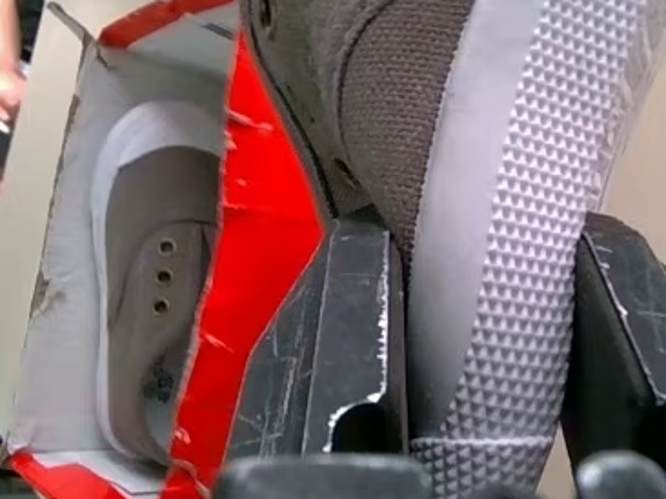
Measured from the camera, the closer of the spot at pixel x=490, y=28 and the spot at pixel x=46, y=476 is the spot at pixel x=490, y=28.
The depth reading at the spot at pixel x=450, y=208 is 70 millimeters.
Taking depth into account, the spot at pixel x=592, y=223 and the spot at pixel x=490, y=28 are 23 millimeters apart.
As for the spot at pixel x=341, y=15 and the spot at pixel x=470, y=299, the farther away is the spot at pixel x=341, y=15.
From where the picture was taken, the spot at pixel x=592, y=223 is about 74 millimeters away.
